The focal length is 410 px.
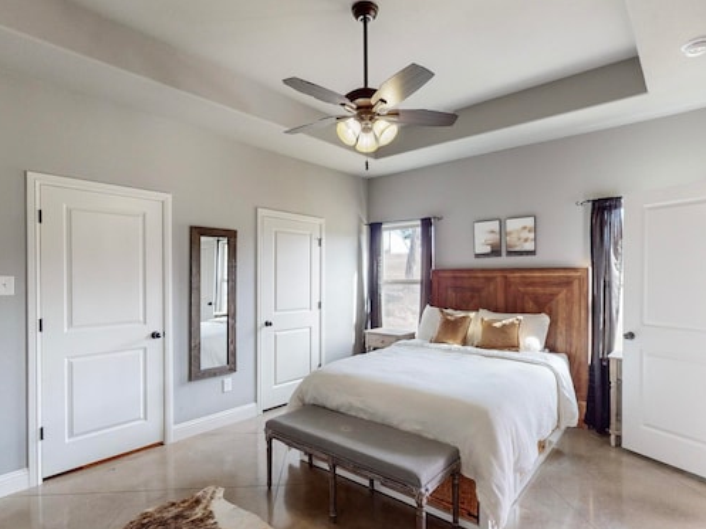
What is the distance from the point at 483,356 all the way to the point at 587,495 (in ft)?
3.83

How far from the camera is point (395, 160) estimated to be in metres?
4.74

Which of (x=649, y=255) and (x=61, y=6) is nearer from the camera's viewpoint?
(x=61, y=6)

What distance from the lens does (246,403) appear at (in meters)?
4.06

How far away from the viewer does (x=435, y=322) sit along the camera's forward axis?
14.2 feet

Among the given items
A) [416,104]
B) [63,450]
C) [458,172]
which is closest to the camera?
[63,450]

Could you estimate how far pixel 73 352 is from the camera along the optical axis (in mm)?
2978

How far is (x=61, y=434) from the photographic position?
2.90m

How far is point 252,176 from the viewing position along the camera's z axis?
13.6 feet

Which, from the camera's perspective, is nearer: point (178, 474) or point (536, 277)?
point (178, 474)

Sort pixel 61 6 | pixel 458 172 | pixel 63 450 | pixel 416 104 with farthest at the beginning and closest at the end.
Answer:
pixel 458 172 → pixel 416 104 → pixel 63 450 → pixel 61 6

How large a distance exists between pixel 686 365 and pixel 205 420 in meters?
3.89

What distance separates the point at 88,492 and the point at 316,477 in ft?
4.90

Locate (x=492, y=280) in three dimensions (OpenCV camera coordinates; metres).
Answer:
(1.48, 0.17, 4.31)

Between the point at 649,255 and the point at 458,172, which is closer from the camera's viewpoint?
the point at 649,255

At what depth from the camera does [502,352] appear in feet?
11.3

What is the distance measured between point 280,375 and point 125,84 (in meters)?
2.99

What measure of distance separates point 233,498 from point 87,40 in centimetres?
297

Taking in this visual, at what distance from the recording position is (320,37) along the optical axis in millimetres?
2791

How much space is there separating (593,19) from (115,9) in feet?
9.56

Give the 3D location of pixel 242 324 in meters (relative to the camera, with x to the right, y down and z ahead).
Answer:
(-1.10, 0.60, 4.04)

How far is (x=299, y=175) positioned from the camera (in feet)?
15.2

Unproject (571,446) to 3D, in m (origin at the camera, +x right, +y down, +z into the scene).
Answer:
(1.80, 1.50, 3.26)
